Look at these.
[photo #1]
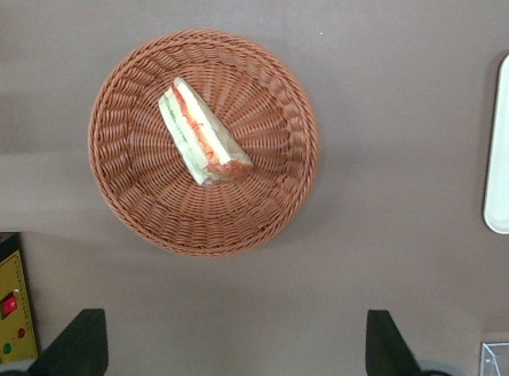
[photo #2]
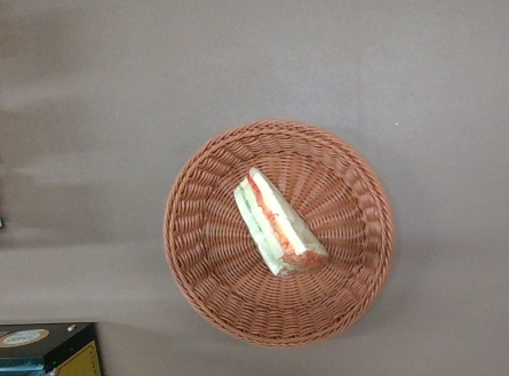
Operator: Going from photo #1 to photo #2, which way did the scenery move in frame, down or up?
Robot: Down.
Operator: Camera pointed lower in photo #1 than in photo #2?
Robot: Yes.
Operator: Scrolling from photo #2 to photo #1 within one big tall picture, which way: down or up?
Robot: Down.
